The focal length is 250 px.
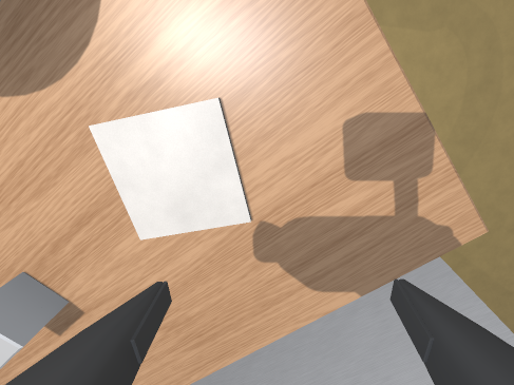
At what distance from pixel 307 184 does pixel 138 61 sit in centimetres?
13.8

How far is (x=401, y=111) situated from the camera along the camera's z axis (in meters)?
0.15

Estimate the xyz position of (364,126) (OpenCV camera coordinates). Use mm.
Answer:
(75, -45, 160)

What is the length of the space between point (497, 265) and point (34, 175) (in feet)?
5.30

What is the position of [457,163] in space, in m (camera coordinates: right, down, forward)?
(0.816, -0.121, 0.928)

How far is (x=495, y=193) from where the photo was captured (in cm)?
95.7

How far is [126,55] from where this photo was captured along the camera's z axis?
0.527ft

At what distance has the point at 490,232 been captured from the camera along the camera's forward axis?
1025 mm

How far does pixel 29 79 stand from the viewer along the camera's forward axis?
17.3 centimetres

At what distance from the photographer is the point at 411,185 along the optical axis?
6.79 inches

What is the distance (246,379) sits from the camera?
667 mm

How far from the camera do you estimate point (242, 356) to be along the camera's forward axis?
258mm

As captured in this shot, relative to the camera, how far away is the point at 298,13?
0.462 ft

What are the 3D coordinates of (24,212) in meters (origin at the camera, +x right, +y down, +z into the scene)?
(-0.183, 0.015, 0.215)

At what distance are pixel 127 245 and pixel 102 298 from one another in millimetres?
69
